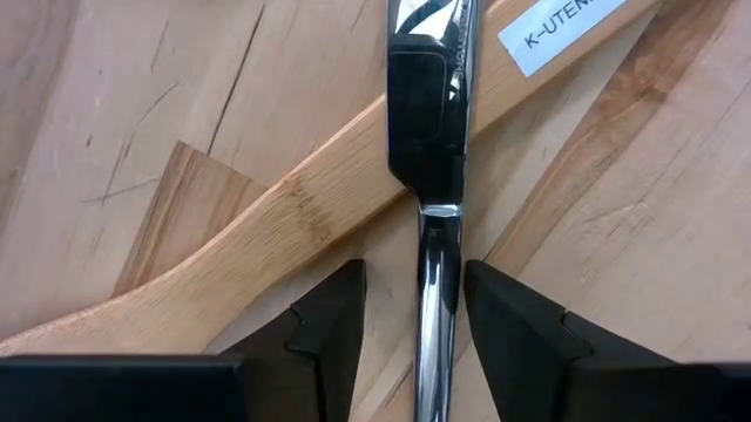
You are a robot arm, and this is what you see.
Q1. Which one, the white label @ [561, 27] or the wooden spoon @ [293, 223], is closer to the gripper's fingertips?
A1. wooden spoon

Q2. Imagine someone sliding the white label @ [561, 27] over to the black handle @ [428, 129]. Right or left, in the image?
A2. left

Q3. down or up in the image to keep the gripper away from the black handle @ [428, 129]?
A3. down

